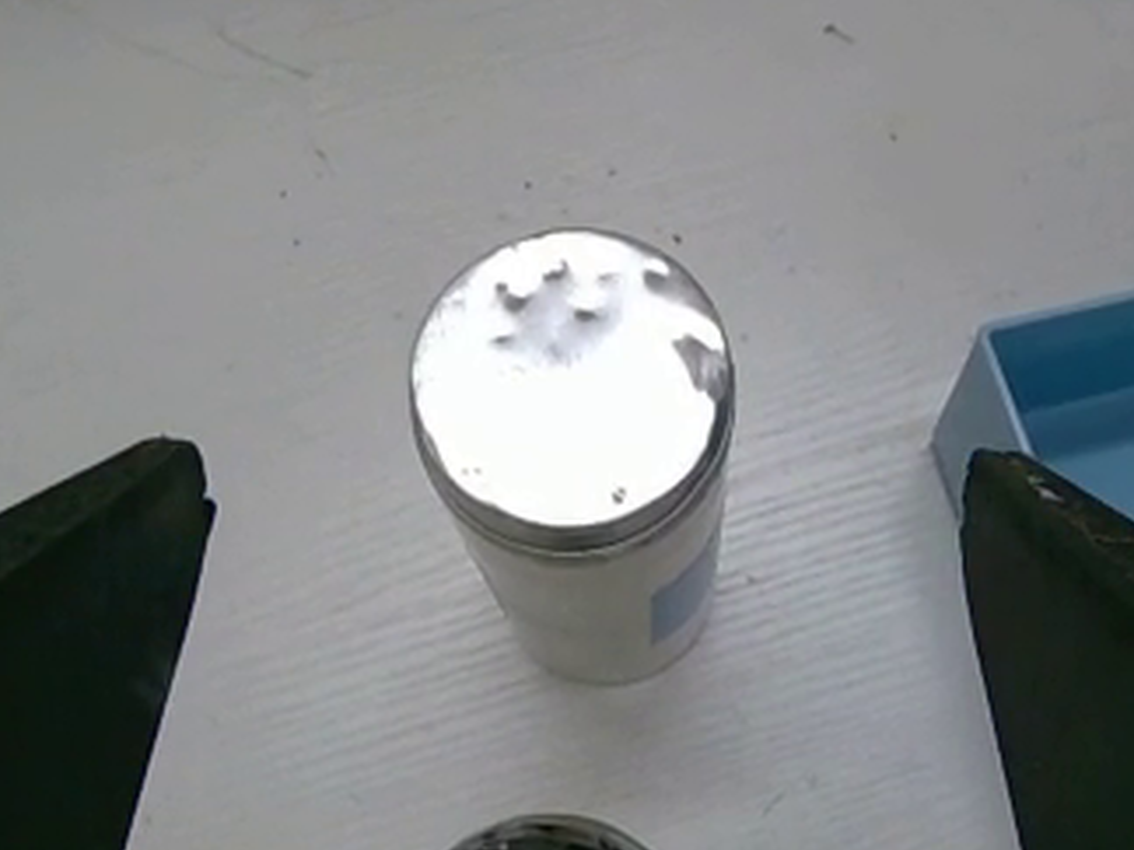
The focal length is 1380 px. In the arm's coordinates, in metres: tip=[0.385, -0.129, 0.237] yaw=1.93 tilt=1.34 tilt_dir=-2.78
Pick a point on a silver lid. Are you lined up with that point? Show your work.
Silver lid: pixel (568, 365)
Where the gripper would land if lowered vertically: (608, 779)
Error right in the image ≈ -0.005 m
Error up in the image ≈ 0.049 m
Image right, in the arm's axes = (cos(yaw), sin(yaw)) = (cos(1.93), sin(1.93)) = (-0.352, 0.936)
Image up, in the arm's axes = (-sin(yaw), cos(yaw)) = (-0.936, -0.352)
Move = error right * image right + error up * image up = -0.005 * (-0.352, 0.936) + 0.049 * (-0.936, -0.352) = (-0.044, -0.022) m
New position = tip + move = (0.385, -0.129) + (-0.044, -0.022) = (0.341, -0.151) m
Length of the move = sqrt((-0.044)^2 + (-0.022)^2) = 0.049 m
Lined up (within 0.02 m)? 0.049 >= 0.02, so no
